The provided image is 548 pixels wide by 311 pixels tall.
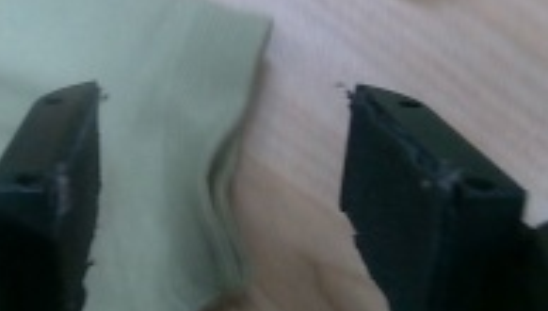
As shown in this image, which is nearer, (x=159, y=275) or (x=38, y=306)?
(x=38, y=306)

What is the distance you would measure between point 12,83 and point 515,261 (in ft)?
0.393

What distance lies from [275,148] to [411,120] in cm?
5.9

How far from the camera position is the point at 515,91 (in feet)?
0.502

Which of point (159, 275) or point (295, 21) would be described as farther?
point (295, 21)

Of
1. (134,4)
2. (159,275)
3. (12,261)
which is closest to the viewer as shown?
(12,261)

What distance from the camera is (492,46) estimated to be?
0.511 ft

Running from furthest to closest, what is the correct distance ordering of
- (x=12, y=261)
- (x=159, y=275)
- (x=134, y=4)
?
(x=134, y=4), (x=159, y=275), (x=12, y=261)

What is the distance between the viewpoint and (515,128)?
151 millimetres

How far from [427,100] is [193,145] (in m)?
0.056

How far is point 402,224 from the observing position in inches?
3.42

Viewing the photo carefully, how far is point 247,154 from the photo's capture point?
14.6 centimetres

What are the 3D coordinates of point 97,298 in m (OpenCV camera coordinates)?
(-0.038, 0.031, 0.130)

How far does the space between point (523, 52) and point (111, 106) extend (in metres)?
0.098

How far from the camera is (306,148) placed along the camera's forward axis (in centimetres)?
14.7

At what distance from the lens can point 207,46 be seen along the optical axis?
146 millimetres

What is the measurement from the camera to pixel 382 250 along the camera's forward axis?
0.307 feet

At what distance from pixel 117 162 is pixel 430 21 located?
0.274 ft

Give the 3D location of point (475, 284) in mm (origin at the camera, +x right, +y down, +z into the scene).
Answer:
(23, 15, 79)

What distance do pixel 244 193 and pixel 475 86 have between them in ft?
0.196

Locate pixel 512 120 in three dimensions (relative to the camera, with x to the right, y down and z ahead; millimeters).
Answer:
(53, -9, 151)

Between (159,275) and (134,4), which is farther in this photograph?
(134,4)

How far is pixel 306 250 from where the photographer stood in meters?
0.141
